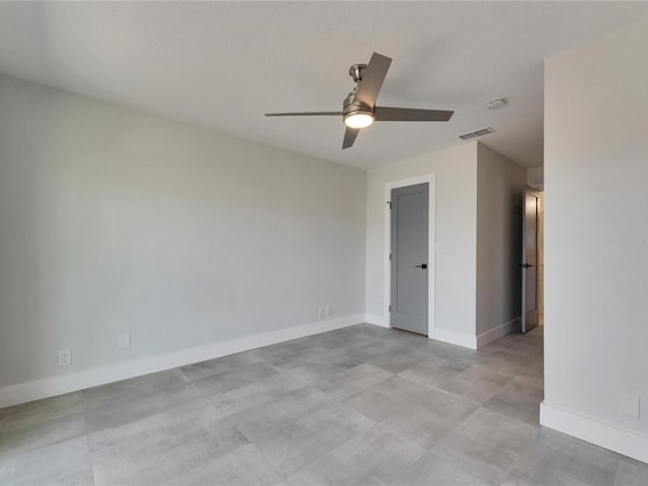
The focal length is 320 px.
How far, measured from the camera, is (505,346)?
3.97m

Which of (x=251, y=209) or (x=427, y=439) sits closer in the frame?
(x=427, y=439)

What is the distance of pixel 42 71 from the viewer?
229 centimetres

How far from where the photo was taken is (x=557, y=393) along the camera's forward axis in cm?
218

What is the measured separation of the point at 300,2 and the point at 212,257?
8.33 ft

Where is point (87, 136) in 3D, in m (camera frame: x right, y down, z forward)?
(-2.06, -0.93, 2.70)

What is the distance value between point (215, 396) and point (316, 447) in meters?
1.07

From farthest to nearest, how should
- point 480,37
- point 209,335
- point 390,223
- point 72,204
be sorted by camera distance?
point 390,223, point 209,335, point 72,204, point 480,37

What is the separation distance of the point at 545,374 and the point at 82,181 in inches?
155

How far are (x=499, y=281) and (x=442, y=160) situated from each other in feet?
5.94

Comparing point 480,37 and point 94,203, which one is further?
point 94,203

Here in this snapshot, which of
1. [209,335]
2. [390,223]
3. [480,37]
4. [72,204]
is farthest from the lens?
[390,223]

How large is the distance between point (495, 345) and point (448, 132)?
8.74 ft

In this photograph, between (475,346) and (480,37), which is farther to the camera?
(475,346)

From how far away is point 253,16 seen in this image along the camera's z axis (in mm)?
1775

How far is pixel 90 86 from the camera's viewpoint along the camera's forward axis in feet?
8.24

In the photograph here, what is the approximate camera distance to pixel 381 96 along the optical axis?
2677mm

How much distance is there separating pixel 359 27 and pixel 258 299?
296 cm

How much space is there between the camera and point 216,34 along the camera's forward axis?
1.92 metres

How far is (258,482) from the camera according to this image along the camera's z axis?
1668 mm

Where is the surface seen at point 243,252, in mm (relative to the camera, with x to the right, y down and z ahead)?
(-954, 116, 3709)

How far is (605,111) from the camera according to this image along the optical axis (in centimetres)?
199

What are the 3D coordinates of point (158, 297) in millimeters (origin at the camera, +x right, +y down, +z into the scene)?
(-1641, 536, 3082)
